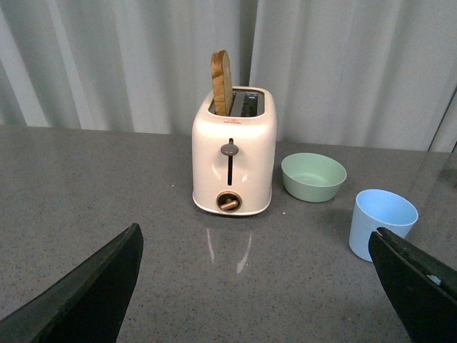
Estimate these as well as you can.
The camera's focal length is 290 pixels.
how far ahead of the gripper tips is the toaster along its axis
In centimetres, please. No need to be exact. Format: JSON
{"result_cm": 27}
